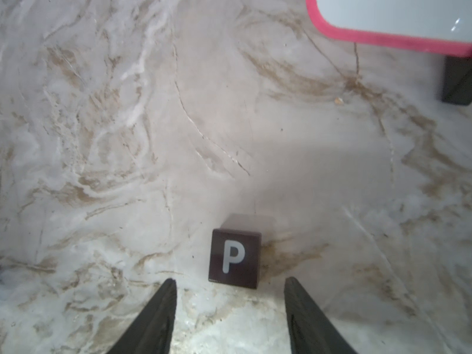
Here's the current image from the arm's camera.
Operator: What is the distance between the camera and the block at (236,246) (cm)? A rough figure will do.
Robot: 12 cm.
